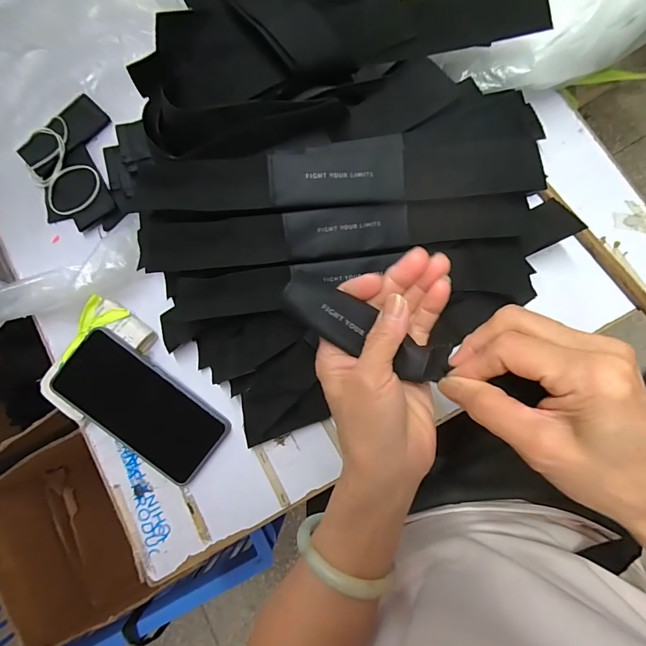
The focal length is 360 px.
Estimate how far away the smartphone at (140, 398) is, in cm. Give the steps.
Opposite edges: (69, 356), (208, 460)
Real size across the line of sight ≈ 17.2 cm
Size in the image = sqrt((208 - 69)^2 + (460 - 356)^2) = 174 px
Distance = focal length * real size / size in the image = 360 * 17.2 / 174 = 35.6 cm
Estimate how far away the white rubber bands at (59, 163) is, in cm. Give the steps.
Opposite edges: (36, 130), (85, 209)
Real size across the line of sight ≈ 10.5 cm
Size in the image = sqrt((85 - 36)^2 + (209 - 130)^2) = 93 px
Distance = focal length * real size / size in the image = 360 * 10.5 / 93 = 40.6 cm
